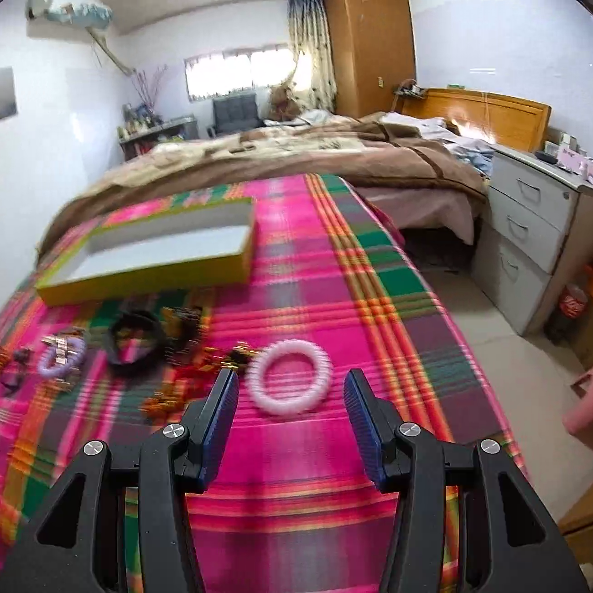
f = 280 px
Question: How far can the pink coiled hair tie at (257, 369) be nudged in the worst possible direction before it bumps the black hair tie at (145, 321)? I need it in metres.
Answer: Approximately 0.067 m.

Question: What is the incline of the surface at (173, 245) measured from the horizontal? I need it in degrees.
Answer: Approximately 0 degrees.

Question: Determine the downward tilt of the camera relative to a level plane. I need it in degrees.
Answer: Approximately 39 degrees.

